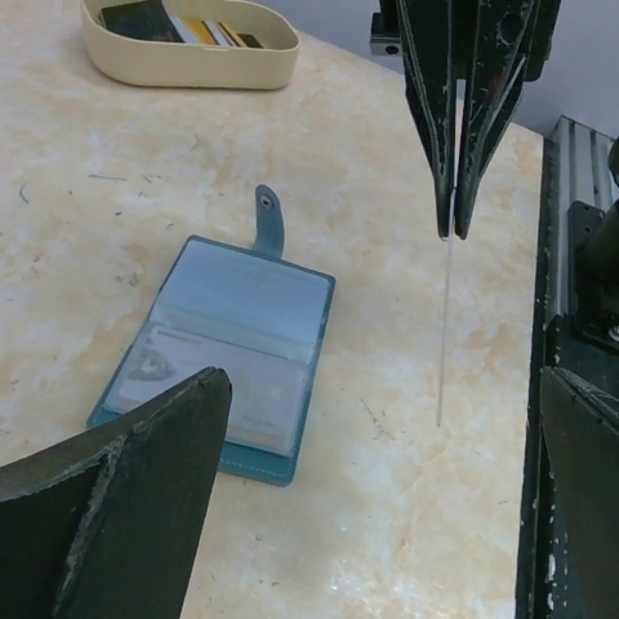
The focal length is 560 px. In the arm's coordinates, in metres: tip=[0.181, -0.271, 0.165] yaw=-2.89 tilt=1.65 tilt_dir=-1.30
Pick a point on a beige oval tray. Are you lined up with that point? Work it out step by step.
Beige oval tray: pixel (142, 63)
Spot straight below the gripper: (296, 582)
Error right in the image ≈ -0.181 m
Error up in the image ≈ 0.378 m
Image right, in the arm's axes = (cos(yaw), sin(yaw)) = (cos(-2.89), sin(-2.89)) = (-0.969, -0.249)
Image up, in the arm's axes = (-sin(yaw), cos(yaw)) = (0.249, -0.969)
Move = error right * image right + error up * image up = -0.181 * (-0.969, -0.249) + 0.378 * (0.249, -0.969) = (0.270, -0.321) m
Goal = tip + move = (0.181, -0.271) + (0.270, -0.321) = (0.451, -0.592) m
Length of the move = sqrt(0.270^2 + (-0.321)^2) = 0.419 m
Lined up (within 0.02 m)? 0.419 >= 0.02, so no
